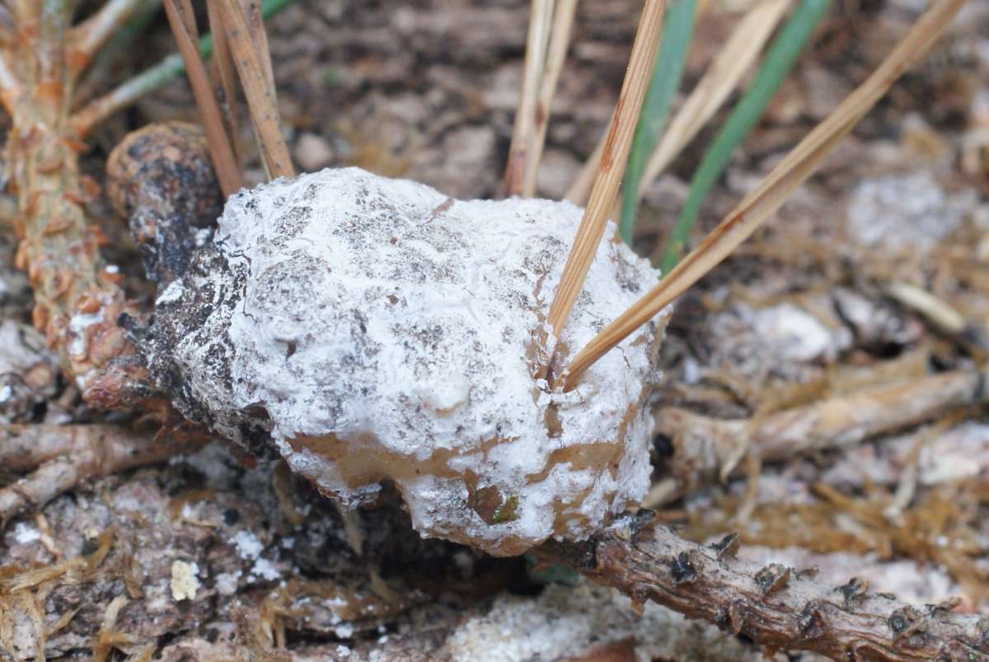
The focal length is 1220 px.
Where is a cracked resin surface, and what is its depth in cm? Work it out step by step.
Pixel: (414, 354)
Edge pixels: (184, 275), (647, 438)
Size in the image = sqrt((647 - 184)^2 + (438 - 275)^2) = 491 px
True size ≈ 2.7 cm
Depth = focal length * true size / size in the image = 1220 * 2.7 / 491 = 6.7 cm
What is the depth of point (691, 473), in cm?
8.7
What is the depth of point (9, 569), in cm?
7.2
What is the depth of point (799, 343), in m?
0.096
